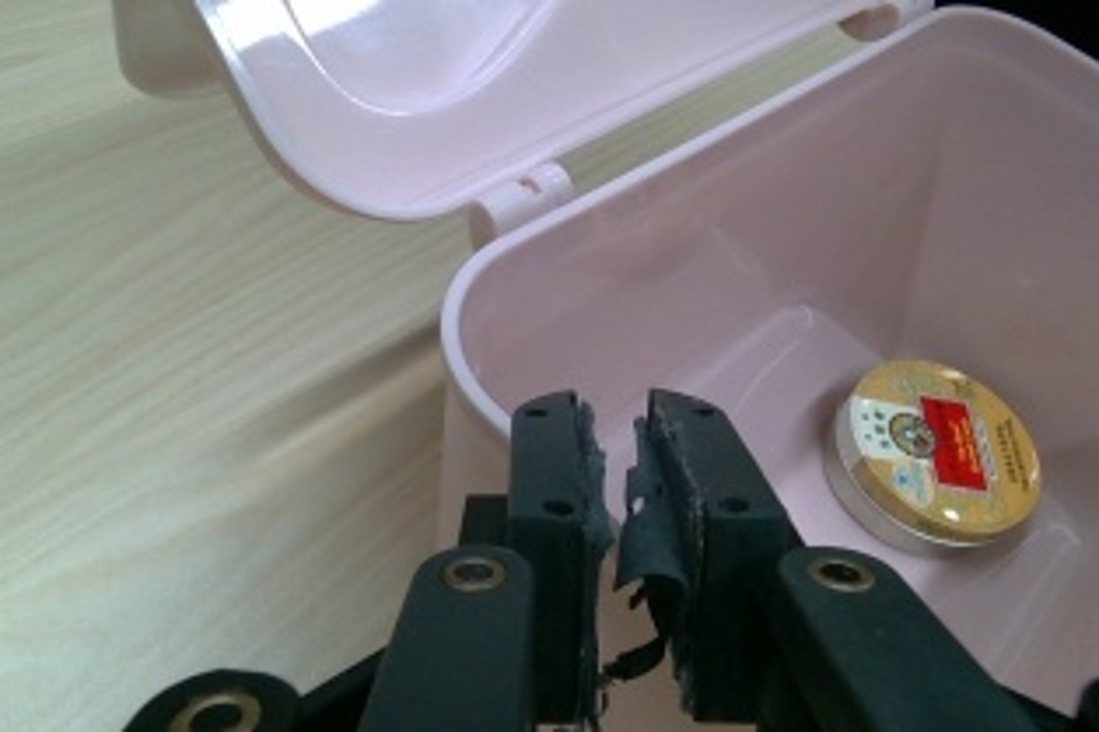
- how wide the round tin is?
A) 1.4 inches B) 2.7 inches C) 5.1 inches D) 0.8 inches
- B
